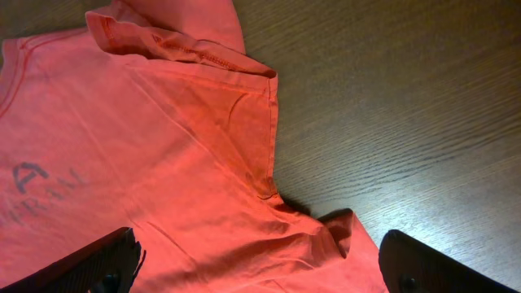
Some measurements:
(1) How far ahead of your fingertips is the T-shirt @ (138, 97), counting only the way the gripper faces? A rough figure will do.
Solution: 20 centimeters along the approach axis.
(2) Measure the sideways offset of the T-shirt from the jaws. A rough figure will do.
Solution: Looks like 12 centimeters to the left.
